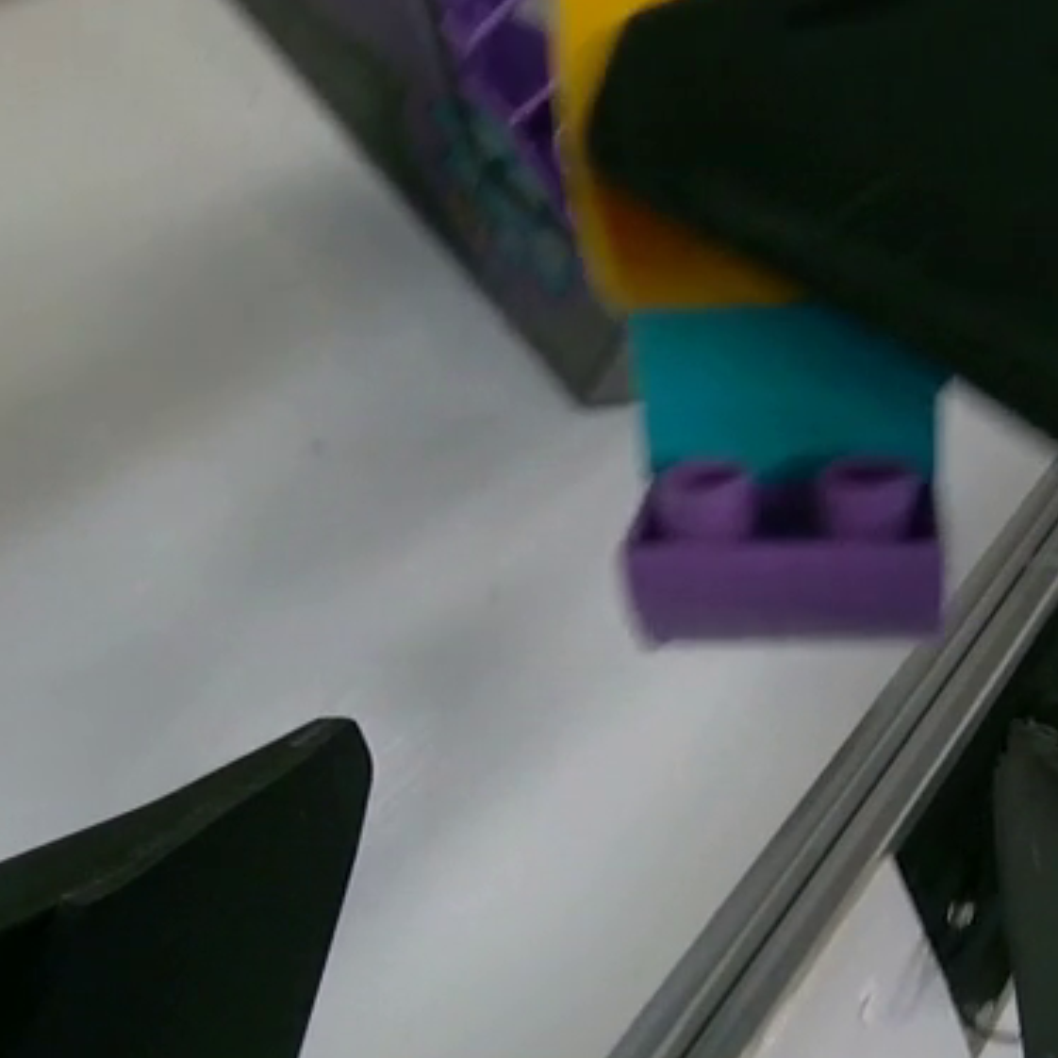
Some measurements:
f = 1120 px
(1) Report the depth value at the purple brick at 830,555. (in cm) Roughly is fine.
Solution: I'd estimate 11 centimeters.
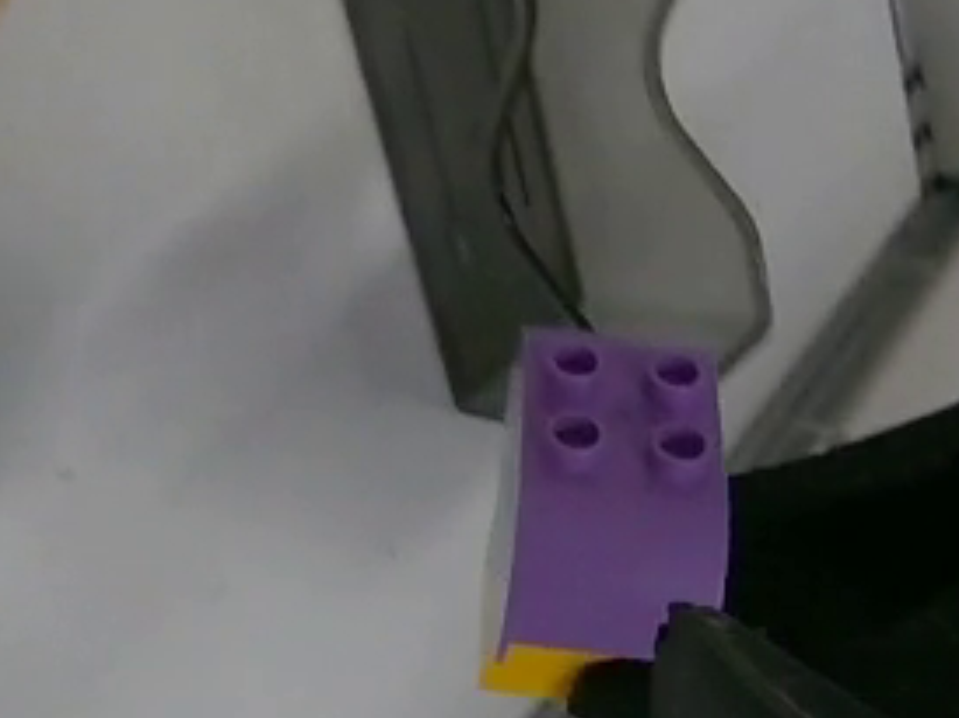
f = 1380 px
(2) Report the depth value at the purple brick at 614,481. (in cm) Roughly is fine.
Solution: I'd estimate 21 centimeters.
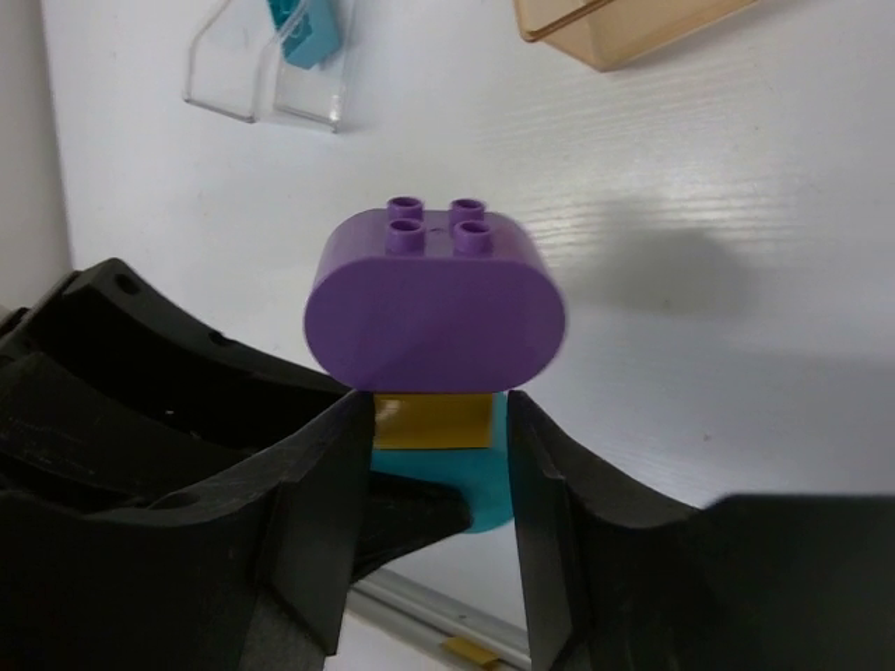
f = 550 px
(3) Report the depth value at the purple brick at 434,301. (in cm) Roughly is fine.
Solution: I'd estimate 13 centimeters.
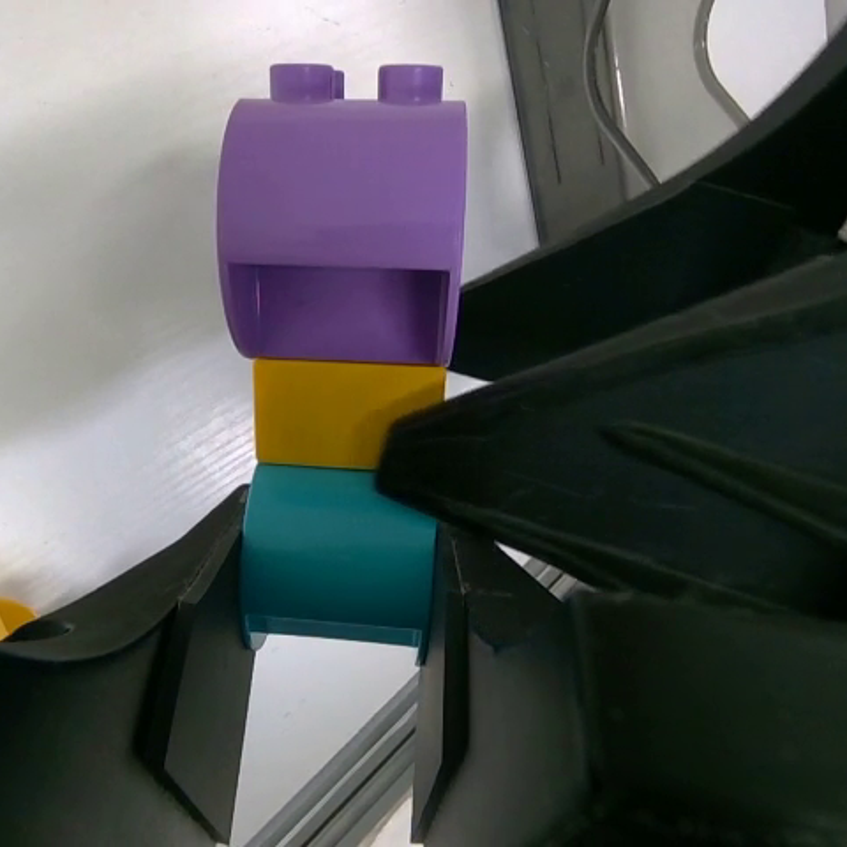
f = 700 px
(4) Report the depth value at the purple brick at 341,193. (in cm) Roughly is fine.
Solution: I'd estimate 9 centimeters.
